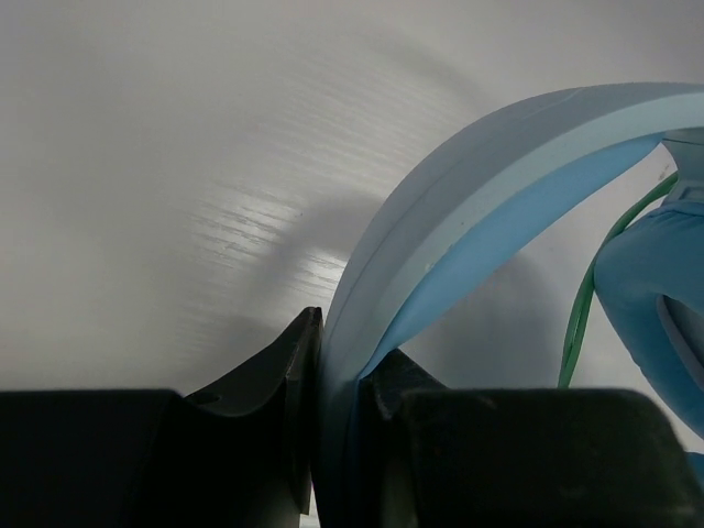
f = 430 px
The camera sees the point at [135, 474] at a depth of thirty millimetres.
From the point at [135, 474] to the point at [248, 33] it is one hundred eighty-nine millimetres.
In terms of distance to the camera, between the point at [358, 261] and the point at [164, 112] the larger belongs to the point at [164, 112].
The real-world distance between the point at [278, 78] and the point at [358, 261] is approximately one hundred eighteen millimetres.
